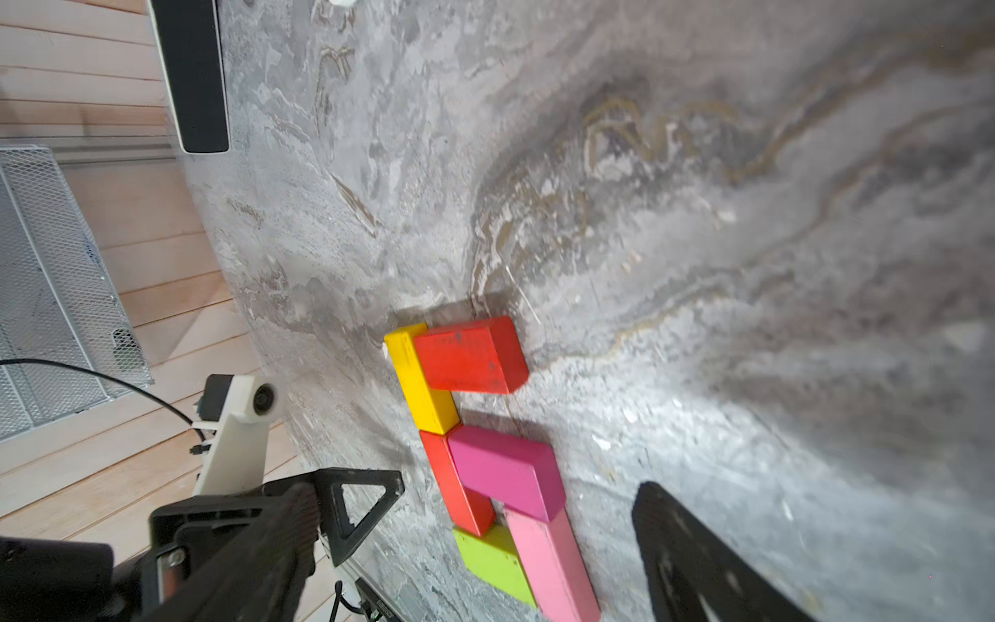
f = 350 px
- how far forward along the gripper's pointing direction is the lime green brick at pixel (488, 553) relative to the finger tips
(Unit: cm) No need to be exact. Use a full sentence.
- The gripper's remaining advance to be level with the lime green brick at pixel (488, 553) is 6 centimeters.
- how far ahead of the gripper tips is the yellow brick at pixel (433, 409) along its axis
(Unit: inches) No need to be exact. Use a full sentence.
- The fingertips would come level with the yellow brick at pixel (433, 409) after a forward move of 4 inches.
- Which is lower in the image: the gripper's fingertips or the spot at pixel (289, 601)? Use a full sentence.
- In the image, the spot at pixel (289, 601) appears lower than the gripper's fingertips.
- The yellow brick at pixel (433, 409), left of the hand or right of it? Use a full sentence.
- From the hand's current position, the yellow brick at pixel (433, 409) is to the left.
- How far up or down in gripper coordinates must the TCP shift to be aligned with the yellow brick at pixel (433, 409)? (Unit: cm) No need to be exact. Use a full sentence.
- For the arm to point straight at the yellow brick at pixel (433, 409), its up/down shift in gripper coordinates is 5 centimeters down.
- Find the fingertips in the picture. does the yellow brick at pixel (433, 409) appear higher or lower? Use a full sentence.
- The yellow brick at pixel (433, 409) is higher in the picture.
